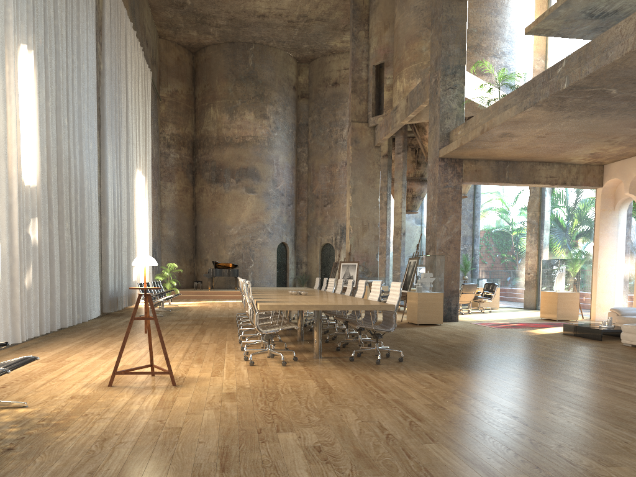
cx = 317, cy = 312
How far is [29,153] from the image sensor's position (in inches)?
323

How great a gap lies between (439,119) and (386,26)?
25.9ft

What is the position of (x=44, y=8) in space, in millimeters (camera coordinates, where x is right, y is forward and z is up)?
(-4482, 8941, 4979)

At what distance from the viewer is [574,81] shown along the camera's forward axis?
25.4 feet

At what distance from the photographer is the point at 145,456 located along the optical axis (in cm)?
332

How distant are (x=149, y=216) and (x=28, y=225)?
12267mm

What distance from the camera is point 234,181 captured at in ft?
82.7

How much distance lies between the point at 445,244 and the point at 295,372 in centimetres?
784

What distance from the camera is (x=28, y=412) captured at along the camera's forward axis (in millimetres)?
4322

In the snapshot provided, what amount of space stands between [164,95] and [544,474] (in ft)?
83.8

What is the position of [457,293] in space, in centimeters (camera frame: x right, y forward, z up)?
(334, 1307, 45)

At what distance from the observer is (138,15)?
19049 mm

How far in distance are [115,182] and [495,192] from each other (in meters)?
30.7

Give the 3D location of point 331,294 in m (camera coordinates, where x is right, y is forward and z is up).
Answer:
(0.23, 9.34, 0.30)

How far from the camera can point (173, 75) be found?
2498 centimetres

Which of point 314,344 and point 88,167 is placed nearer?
point 314,344

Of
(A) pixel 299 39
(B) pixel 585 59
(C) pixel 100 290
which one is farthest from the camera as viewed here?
(A) pixel 299 39

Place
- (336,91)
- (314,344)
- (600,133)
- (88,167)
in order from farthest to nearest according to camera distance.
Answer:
(336,91) → (88,167) → (600,133) → (314,344)

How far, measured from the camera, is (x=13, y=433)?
3.76m

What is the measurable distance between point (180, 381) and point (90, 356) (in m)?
2.27

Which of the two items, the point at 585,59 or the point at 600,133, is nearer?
the point at 585,59

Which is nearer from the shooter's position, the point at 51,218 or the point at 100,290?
the point at 51,218

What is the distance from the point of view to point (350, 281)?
971cm
